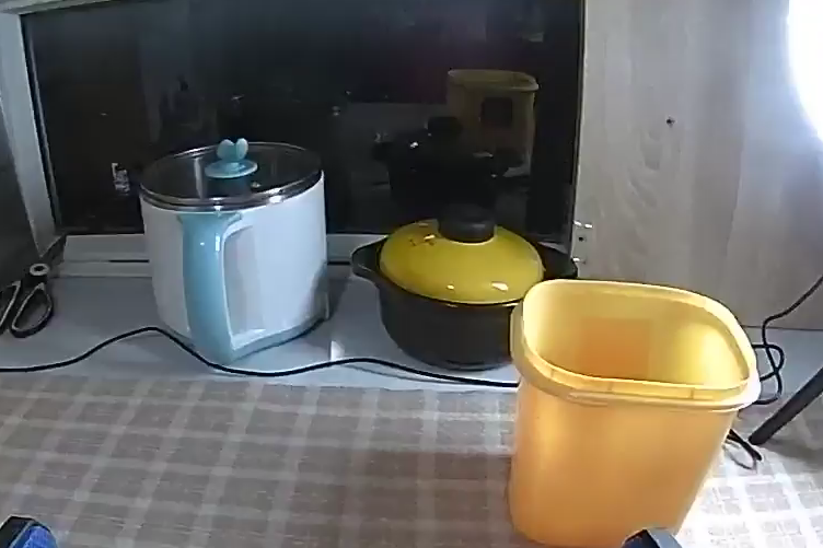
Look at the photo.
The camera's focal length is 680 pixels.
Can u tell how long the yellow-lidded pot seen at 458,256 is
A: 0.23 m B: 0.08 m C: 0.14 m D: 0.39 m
C
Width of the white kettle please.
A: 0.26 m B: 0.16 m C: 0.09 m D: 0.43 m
B
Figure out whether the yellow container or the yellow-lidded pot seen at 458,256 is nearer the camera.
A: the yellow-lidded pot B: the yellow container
B
